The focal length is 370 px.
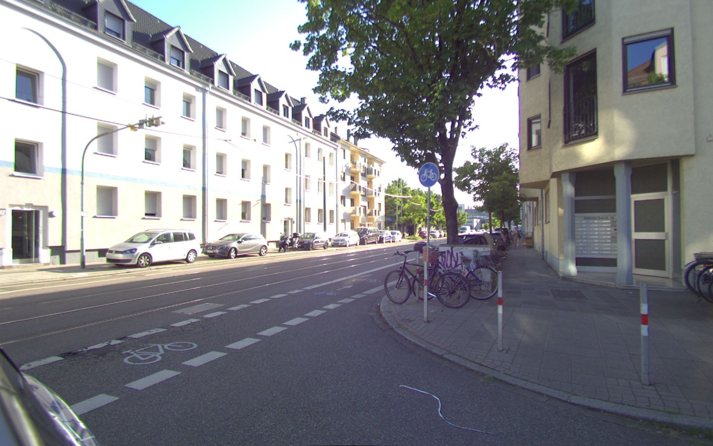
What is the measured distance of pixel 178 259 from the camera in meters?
19.3

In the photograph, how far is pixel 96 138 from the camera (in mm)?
18350

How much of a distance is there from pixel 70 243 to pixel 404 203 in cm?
5611

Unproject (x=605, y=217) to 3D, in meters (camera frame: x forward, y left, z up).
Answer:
(10.80, -7.43, 0.10)

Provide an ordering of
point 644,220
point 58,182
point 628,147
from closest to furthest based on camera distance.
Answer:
1. point 628,147
2. point 644,220
3. point 58,182

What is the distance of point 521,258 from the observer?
1607 centimetres

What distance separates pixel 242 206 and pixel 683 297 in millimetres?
25736

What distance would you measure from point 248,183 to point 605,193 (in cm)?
2320

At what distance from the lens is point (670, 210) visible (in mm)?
9511

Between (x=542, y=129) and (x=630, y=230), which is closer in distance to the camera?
(x=630, y=230)

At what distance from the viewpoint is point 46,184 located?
16118 mm

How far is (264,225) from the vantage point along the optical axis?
97.9 feet

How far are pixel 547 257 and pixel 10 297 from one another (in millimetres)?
17579

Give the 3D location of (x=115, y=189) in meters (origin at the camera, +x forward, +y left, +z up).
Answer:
(18.95, 12.03, 1.59)

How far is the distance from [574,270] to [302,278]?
299 inches

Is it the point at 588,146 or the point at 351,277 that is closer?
the point at 588,146

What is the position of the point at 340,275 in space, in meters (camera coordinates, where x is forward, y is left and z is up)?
(11.84, 0.34, -1.67)

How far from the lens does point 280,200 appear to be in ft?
105

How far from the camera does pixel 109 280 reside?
1165cm

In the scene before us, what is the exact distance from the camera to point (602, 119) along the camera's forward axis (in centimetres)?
1020

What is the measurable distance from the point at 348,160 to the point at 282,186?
49.2 ft

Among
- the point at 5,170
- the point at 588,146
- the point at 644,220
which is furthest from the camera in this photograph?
the point at 5,170

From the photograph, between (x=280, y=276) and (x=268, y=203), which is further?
(x=268, y=203)
